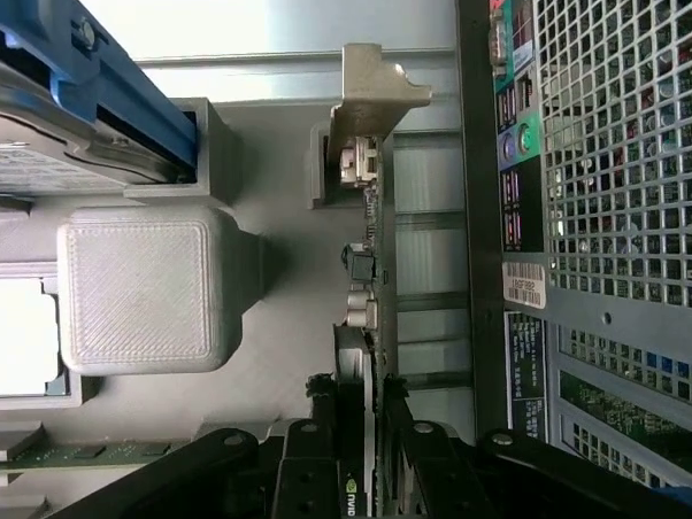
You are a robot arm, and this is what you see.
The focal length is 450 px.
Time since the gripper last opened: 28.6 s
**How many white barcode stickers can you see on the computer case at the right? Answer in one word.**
One

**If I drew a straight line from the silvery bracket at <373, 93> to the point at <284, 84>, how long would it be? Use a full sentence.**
A string stretched from the silvery bracket at <373, 93> to the point at <284, 84> would measure 0.136 m.

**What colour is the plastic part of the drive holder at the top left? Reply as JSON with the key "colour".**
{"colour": "blue"}

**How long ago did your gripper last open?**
My gripper last opened 28.6 seconds ago.

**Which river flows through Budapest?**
The Danube

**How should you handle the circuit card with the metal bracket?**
Hold it gently by its edges or bracket, and avoid pressing on the components or touching the contacts.

